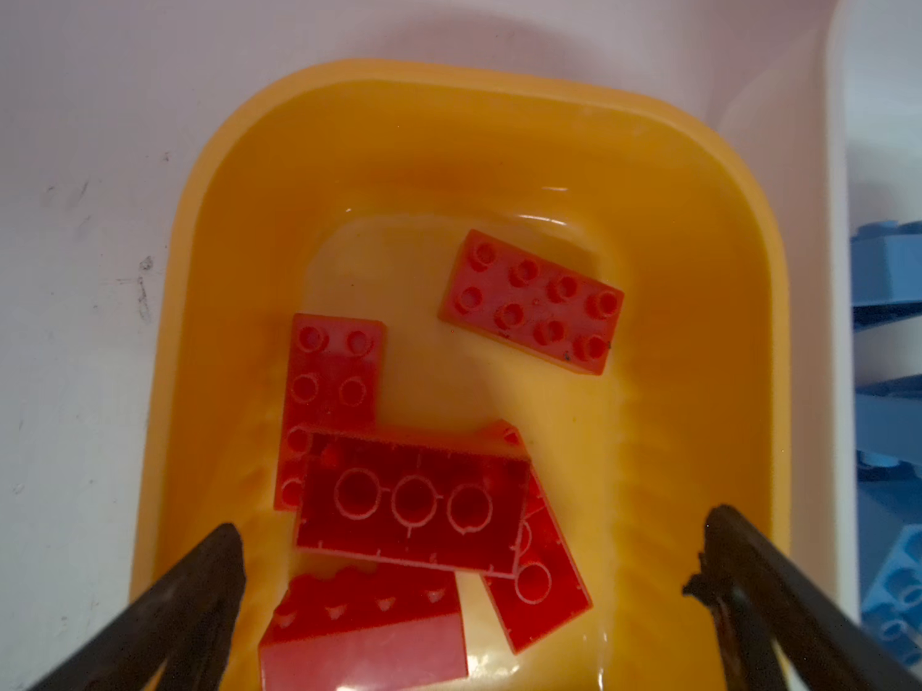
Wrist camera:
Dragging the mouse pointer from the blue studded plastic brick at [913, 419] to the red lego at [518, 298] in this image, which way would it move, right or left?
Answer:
left
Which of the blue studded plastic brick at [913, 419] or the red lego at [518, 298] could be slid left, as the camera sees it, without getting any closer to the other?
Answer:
the red lego
